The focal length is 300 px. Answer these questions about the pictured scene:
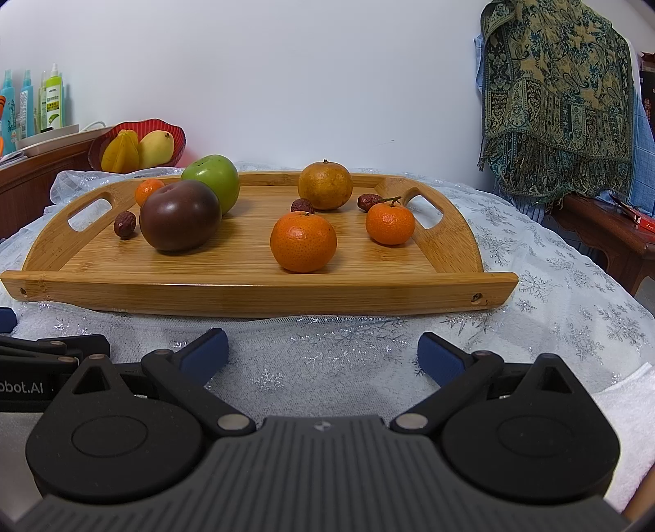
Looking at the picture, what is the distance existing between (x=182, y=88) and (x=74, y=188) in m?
0.378

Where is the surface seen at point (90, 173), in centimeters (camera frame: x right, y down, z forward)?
(-39.6, -14.9, 38.8)

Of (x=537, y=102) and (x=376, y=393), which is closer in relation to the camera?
(x=376, y=393)

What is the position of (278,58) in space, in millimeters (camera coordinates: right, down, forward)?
(-105, -466, 582)

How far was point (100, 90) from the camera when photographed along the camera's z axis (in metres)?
0.561

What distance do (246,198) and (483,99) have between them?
0.636 meters

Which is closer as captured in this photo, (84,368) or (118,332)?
(84,368)

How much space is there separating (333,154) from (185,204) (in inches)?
21.87

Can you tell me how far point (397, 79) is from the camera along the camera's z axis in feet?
2.009

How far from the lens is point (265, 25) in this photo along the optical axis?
21.23 inches

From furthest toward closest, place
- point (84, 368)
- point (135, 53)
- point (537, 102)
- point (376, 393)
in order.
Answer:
point (135, 53) > point (537, 102) > point (376, 393) > point (84, 368)

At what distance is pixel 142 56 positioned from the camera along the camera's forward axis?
53.7cm

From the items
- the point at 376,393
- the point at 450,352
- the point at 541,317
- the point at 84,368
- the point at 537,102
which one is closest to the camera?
the point at 84,368

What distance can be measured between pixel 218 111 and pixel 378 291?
26.09 inches

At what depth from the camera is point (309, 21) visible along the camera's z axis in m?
0.540

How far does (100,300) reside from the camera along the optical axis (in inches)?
6.00

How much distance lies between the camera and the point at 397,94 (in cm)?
63.0

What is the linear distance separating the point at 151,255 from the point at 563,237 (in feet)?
2.494

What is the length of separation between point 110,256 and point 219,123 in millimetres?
554

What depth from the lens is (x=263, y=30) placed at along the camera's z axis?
1.790 feet

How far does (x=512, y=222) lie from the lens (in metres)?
0.366

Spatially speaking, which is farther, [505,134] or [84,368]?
[505,134]

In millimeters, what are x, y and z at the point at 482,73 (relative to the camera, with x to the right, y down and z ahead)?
(388, -464, 571)
